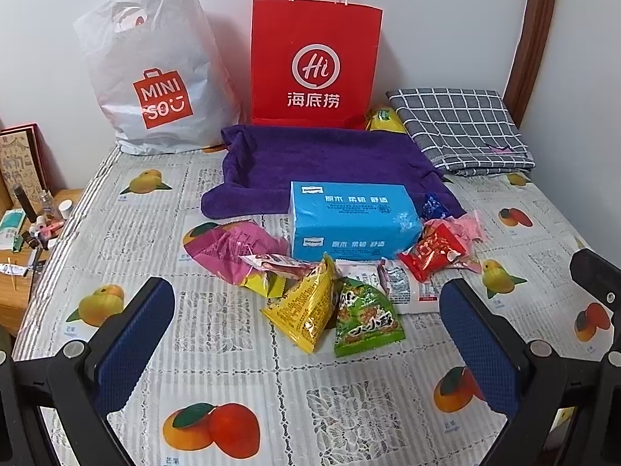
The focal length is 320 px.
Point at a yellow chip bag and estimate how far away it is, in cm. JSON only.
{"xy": [305, 303], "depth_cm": 28.4}
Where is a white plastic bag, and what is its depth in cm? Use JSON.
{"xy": [157, 74], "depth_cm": 45.6}
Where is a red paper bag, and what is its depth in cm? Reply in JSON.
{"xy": [316, 65], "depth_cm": 53.3}
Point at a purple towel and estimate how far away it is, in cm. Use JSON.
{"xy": [313, 159], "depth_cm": 56.5}
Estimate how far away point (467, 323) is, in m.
0.086
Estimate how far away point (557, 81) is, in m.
0.592
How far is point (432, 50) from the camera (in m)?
0.655
